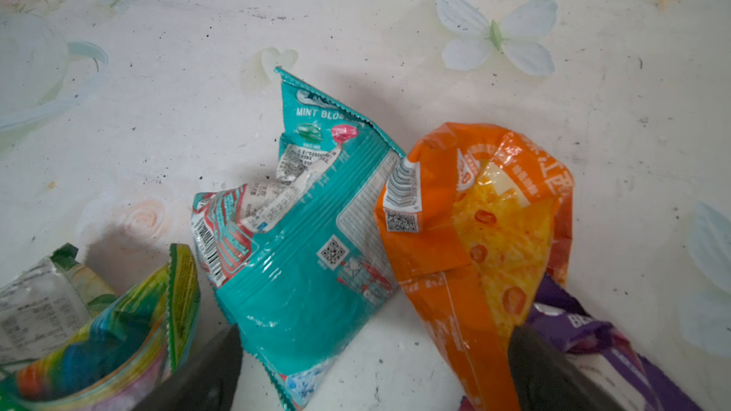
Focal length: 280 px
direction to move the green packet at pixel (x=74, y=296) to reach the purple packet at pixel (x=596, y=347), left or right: right
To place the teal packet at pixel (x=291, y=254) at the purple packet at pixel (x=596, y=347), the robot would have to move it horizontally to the right in the image.
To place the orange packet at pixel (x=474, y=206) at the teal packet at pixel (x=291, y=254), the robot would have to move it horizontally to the left in the image.
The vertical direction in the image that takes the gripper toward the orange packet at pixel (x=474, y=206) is up.
